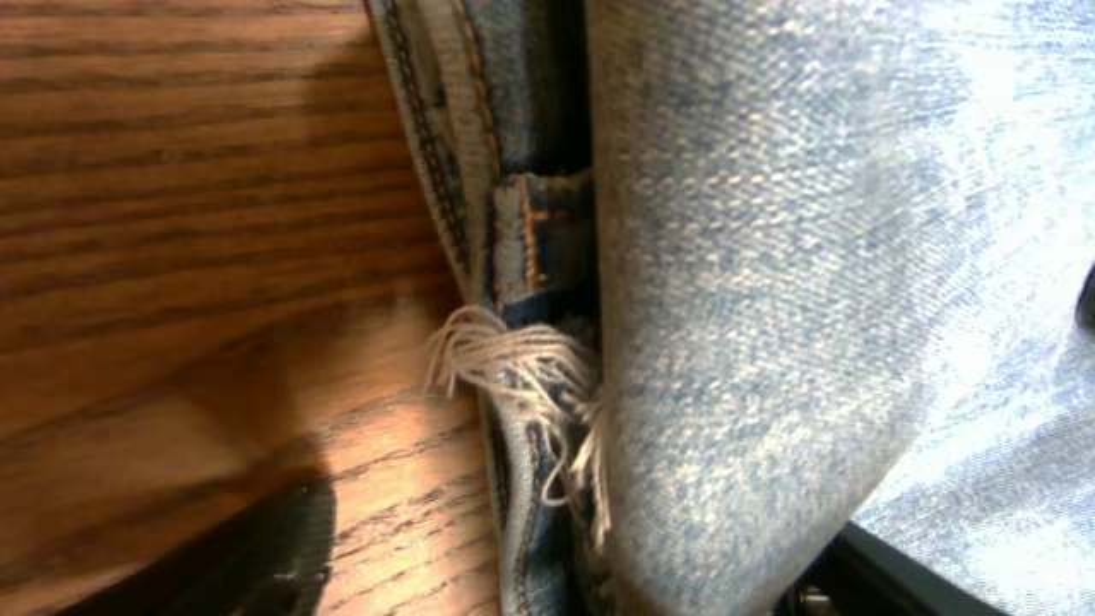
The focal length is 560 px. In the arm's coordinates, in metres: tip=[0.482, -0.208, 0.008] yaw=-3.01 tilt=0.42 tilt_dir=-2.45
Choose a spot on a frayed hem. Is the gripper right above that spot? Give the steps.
Frayed hem: pixel (514, 367)
Going straight down, the gripper lands at: (544, 506)
Gap right in the image ≈ -0.009 m
Gap up in the image ≈ 0.029 m
Image right, in the arm's axes = (cos(yaw), sin(yaw)) = (cos(-3.01), sin(-3.01)) = (-0.991, -0.131)
Image up, in the arm's axes = (-sin(yaw), cos(yaw)) = (0.131, -0.991)
Move = gap right × image right + gap up × image up = -0.009 × (-0.991, -0.131) + 0.029 × (0.131, -0.991) = (0.013, -0.028) m
Target = tip + move = (0.482, -0.208) + (0.013, -0.028) = (0.495, -0.236) m
Length of the move = √(0.013² + (-0.028)²) = 0.031 m
Lined up (within 0.02 m)? 0.031 ≥ 0.02, so no
